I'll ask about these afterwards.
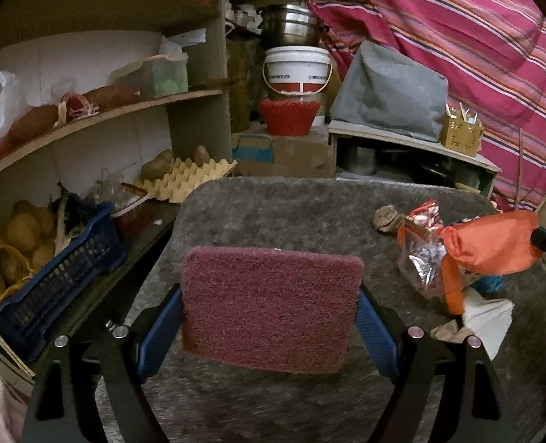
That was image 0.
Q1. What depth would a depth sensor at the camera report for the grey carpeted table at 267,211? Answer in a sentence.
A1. It's 37.8 centimetres away.

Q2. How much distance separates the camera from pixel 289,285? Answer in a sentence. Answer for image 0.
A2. The depth is 9.6 centimetres.

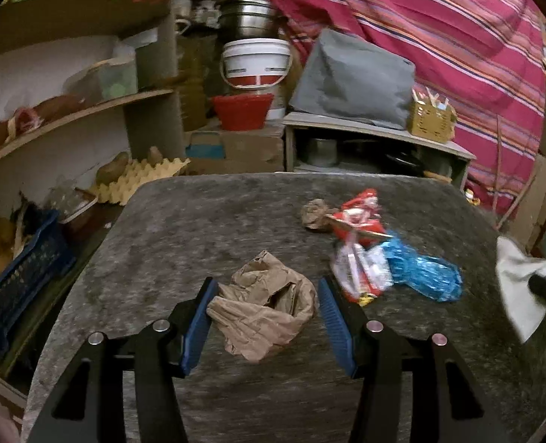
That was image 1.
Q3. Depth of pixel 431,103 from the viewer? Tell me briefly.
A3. Around 63.0 centimetres.

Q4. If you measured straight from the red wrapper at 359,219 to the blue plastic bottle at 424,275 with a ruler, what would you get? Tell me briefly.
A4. Looks like 10.1 centimetres.

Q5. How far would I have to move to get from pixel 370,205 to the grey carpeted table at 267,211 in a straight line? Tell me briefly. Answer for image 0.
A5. ~18.7 centimetres

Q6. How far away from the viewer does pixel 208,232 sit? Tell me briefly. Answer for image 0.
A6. Roughly 33.7 centimetres from the viewpoint.

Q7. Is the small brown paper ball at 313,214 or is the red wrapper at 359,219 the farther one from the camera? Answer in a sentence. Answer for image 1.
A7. I think the small brown paper ball.

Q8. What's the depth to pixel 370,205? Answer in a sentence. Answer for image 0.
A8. It's roughly 39.3 centimetres from the lens.

